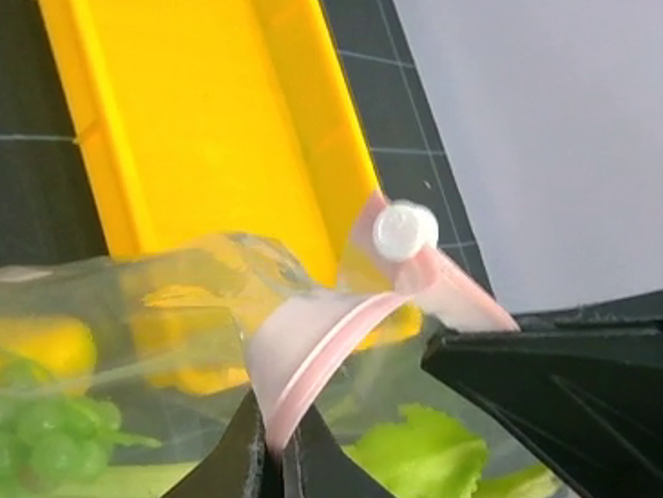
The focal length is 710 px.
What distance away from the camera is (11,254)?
424mm

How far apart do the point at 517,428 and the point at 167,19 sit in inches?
18.86

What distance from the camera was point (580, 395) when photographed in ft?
0.651

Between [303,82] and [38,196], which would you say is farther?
[303,82]

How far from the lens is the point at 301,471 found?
3.90 inches

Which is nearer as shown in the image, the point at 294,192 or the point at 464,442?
the point at 464,442

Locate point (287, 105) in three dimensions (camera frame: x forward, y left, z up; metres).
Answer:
(0.648, 0.040, 0.126)

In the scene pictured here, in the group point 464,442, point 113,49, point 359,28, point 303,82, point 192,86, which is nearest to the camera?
point 464,442

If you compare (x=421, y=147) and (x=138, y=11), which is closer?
(x=138, y=11)

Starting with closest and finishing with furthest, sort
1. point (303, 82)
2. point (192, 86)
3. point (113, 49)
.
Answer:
point (113, 49) < point (192, 86) < point (303, 82)

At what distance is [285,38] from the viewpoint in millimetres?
646

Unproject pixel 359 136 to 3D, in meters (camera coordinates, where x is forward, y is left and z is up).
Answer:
(0.610, -0.023, 0.092)

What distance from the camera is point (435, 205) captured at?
0.776m

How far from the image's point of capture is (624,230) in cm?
76.2

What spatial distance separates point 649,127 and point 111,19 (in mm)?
525

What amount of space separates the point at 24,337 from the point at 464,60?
2.309 feet

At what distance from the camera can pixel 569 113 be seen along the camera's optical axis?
795 millimetres

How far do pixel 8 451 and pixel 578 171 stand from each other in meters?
0.678

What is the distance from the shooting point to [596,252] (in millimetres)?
782

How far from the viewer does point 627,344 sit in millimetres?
191

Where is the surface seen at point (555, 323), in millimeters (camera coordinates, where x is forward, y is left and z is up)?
(206, -64, -22)

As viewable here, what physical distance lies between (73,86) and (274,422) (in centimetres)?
40.7

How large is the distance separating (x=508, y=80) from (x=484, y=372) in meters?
0.690
